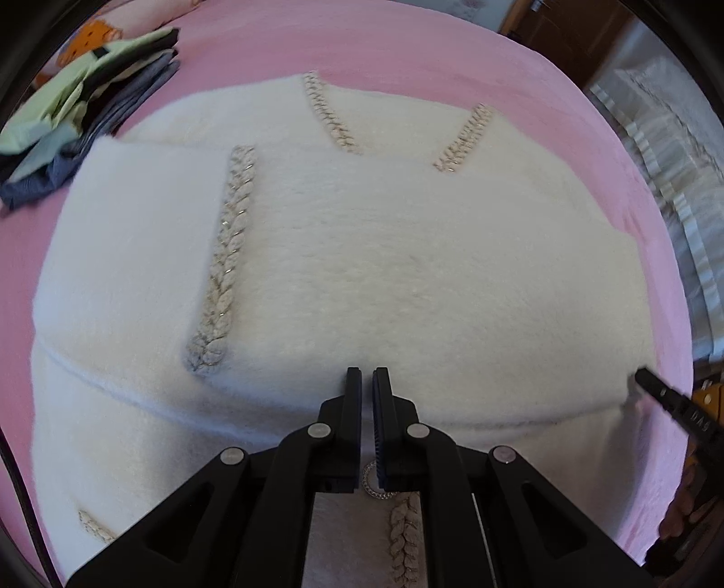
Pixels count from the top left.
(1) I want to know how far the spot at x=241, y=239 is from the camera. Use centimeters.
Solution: 12.0 cm
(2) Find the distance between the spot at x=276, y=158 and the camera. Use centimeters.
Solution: 13.9 cm
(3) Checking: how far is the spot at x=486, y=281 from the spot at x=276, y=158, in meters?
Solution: 0.134 m
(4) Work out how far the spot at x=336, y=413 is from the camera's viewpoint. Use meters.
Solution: 0.083 m
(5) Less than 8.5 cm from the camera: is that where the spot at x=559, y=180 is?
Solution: No
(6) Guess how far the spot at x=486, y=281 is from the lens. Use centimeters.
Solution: 12.9 cm
